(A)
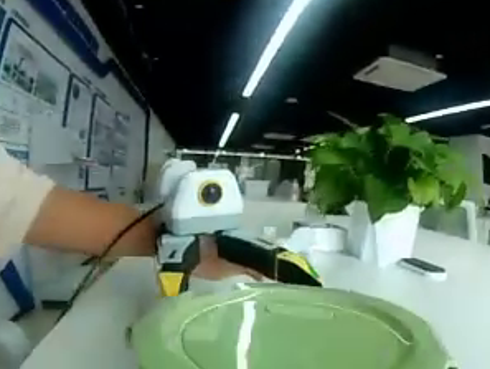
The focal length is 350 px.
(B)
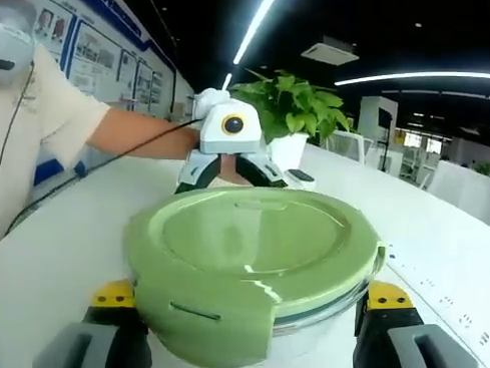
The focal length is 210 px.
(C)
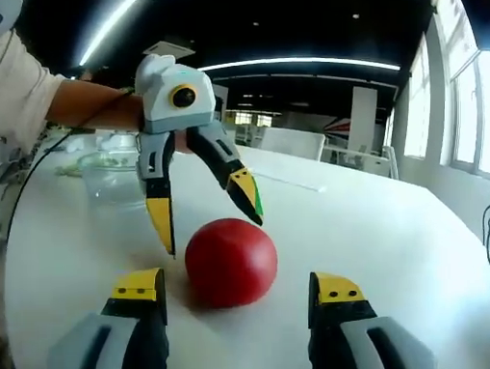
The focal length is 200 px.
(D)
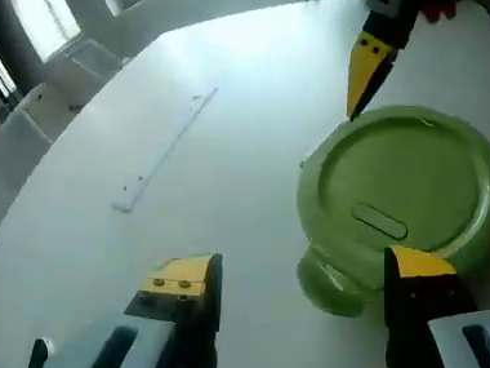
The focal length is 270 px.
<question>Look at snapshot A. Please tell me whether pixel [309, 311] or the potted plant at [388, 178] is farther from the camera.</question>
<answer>The potted plant at [388, 178]</answer>
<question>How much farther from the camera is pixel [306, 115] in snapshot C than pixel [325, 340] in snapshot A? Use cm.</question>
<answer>495.8 centimetres</answer>
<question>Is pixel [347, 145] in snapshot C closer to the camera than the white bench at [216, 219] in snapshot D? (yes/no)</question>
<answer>No</answer>
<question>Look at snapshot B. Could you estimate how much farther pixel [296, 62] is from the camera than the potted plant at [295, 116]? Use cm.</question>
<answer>About 399.5 centimetres</answer>
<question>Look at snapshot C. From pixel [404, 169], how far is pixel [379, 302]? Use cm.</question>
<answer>About 358.2 centimetres</answer>
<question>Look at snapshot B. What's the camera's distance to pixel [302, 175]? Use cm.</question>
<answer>About 61.1 centimetres</answer>
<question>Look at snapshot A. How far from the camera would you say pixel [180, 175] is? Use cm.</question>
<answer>About 36.0 centimetres</answer>
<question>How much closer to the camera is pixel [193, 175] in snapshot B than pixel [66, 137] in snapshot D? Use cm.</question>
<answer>47.6 centimetres</answer>
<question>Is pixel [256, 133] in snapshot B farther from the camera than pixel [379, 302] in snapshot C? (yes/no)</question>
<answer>Yes</answer>
